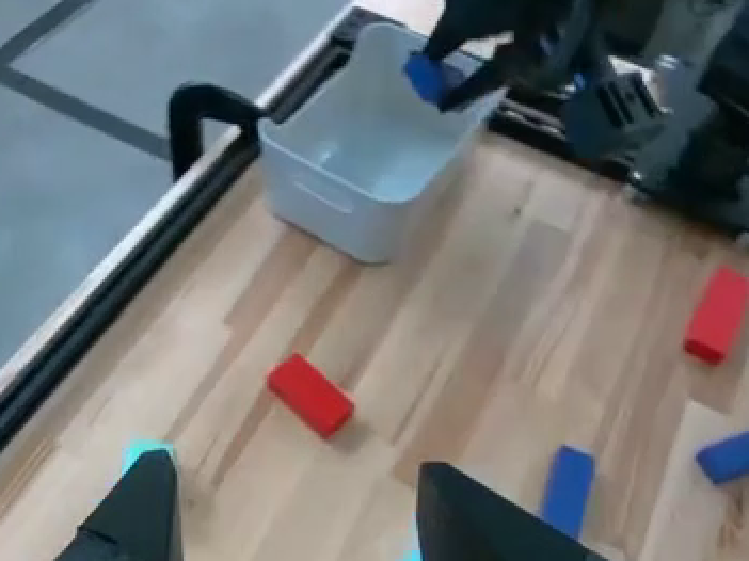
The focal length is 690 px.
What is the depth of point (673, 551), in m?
0.454
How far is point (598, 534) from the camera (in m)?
0.457
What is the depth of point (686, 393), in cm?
51.8
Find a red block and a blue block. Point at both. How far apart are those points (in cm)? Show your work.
Red block: pixel (299, 382), depth ~ 48.9 cm
Blue block: pixel (741, 455), depth ~ 47.9 cm
Difference in the image plane ~ 31.2 cm
Depth difference = 48.9 - 47.9 = 1.0 cm
Distance = sqrt(difference in the image plane**2 + depth difference**2) = sqrt(31.2**2 + 1.0**2) = 31.2 cm
